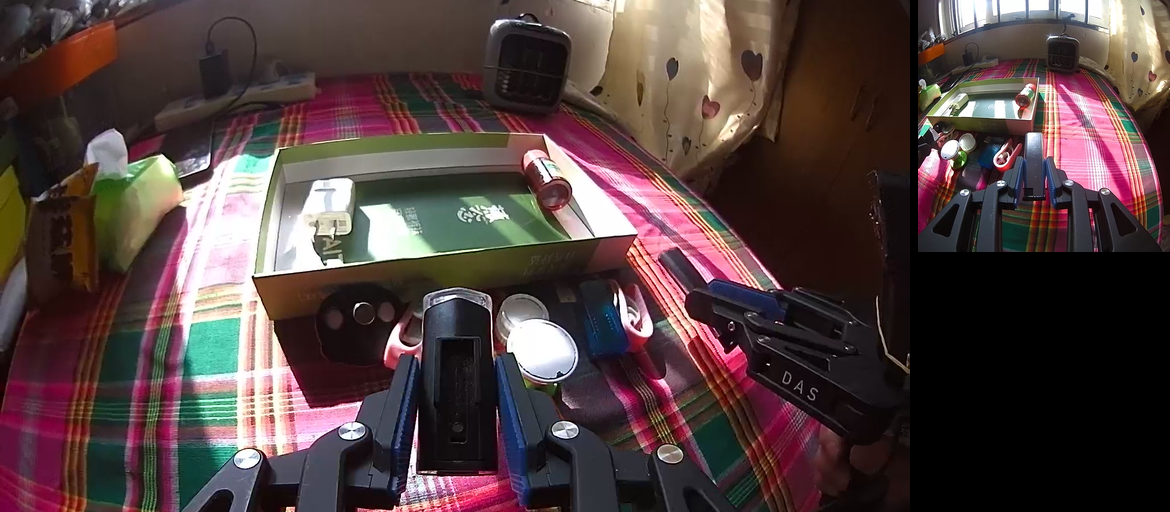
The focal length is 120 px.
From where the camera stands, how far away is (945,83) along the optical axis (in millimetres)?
350

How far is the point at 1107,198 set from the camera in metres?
0.059

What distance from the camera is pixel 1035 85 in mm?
270

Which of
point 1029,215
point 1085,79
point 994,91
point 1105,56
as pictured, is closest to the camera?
point 1029,215

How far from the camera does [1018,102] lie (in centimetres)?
22.8

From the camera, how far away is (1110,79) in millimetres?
415

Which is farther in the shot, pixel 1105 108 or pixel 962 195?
pixel 1105 108

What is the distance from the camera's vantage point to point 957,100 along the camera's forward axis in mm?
228

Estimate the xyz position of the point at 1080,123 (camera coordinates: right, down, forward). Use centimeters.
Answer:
(6.7, -0.5, 21.5)

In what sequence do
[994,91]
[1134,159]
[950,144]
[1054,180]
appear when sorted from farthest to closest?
1. [994,91]
2. [1134,159]
3. [950,144]
4. [1054,180]

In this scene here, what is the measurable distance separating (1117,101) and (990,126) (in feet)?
1.032

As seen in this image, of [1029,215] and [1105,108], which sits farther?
[1105,108]

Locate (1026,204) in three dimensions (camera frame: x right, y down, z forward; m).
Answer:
(-0.018, 0.091, 0.118)

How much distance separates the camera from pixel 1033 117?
195mm

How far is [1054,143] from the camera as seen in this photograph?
0.182 m

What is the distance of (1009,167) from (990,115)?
0.126 metres

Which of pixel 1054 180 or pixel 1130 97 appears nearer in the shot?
pixel 1054 180

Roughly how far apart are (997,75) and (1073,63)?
0.267 metres

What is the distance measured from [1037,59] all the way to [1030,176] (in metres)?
0.553

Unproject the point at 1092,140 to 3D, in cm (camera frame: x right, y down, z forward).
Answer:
(8.1, 2.3, 18.8)

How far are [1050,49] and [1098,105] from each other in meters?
0.253

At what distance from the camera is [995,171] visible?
14.4cm

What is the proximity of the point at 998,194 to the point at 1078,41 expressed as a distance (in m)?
0.627
